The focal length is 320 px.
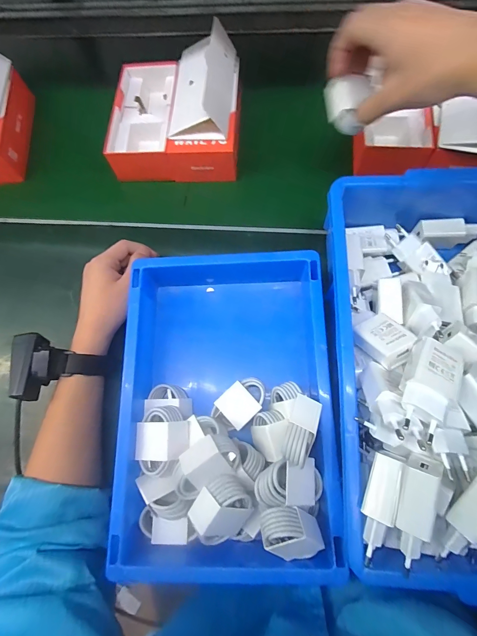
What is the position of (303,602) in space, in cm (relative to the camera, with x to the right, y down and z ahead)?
(5.6, 24.4, 27.2)

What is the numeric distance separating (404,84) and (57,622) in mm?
496

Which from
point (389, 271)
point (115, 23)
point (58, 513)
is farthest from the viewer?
point (115, 23)

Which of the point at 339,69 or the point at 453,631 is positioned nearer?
the point at 453,631

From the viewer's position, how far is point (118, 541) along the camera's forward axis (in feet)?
0.942

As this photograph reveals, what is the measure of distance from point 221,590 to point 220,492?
0.109 meters

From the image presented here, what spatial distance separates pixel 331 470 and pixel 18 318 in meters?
0.421

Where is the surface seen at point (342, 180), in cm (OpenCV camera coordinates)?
(10.8, -14.3, 32.9)

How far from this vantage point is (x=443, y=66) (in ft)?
0.790

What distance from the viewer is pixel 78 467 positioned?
0.342 m

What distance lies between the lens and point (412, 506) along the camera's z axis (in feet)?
0.751

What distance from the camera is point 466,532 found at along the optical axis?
0.232 metres

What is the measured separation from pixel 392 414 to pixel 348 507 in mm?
93

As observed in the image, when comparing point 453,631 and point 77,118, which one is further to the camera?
point 77,118

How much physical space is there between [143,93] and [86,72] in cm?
89.3

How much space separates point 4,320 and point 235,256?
0.321m

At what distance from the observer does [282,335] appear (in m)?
0.385

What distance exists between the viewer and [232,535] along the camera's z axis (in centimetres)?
29.7

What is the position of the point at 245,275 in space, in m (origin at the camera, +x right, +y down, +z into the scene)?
(0.009, -0.055, 0.407)

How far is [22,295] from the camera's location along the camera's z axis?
0.433m

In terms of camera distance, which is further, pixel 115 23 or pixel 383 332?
pixel 115 23

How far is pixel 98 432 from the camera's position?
1.187 ft

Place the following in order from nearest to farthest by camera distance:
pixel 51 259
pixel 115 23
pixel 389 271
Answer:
1. pixel 389 271
2. pixel 51 259
3. pixel 115 23
